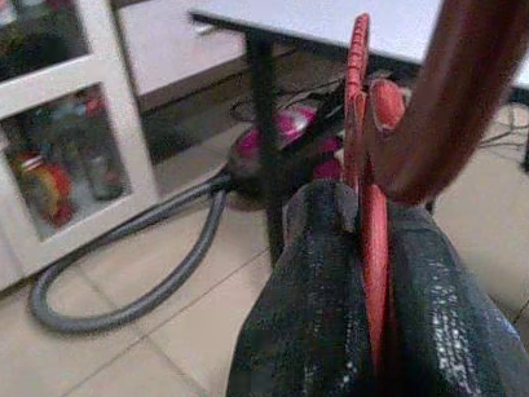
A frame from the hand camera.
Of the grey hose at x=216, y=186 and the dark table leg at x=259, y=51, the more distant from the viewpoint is the grey hose.
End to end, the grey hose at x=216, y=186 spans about 40.9 cm.
